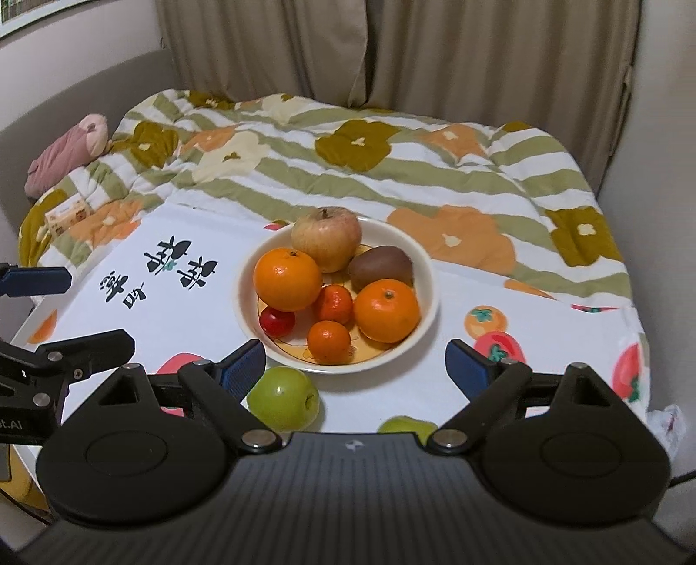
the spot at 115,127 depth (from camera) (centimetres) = 103
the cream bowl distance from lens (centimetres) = 31
